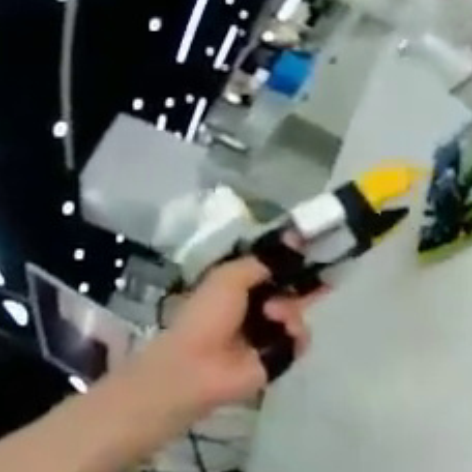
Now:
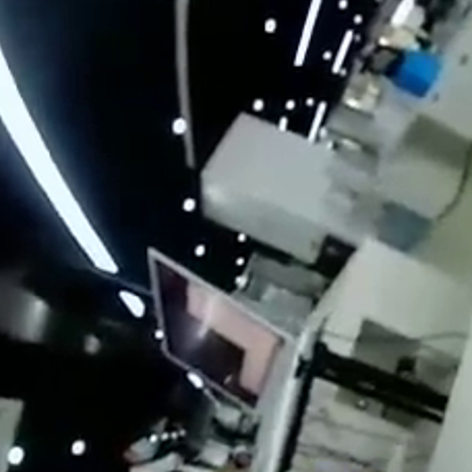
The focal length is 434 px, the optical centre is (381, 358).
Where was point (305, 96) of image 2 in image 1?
[185, 93]
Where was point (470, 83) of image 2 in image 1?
[338, 83]
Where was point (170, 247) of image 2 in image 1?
[48, 256]
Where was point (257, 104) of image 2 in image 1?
[137, 103]
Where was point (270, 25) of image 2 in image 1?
[154, 24]
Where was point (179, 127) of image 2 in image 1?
[59, 130]
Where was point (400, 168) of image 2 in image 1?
[269, 167]
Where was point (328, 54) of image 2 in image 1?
[210, 50]
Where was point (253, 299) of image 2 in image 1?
[133, 300]
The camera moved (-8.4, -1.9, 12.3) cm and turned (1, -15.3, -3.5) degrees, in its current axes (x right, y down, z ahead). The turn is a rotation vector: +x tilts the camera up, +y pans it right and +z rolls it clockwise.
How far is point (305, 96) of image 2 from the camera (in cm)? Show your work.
In image 1: (185, 93)
Lens distortion: too large to triangulate
Depth by eye ≈ 479.2 cm
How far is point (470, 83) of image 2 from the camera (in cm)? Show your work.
In image 1: (338, 83)
Lens distortion: too large to triangulate
Depth by eye ≈ 223.6 cm
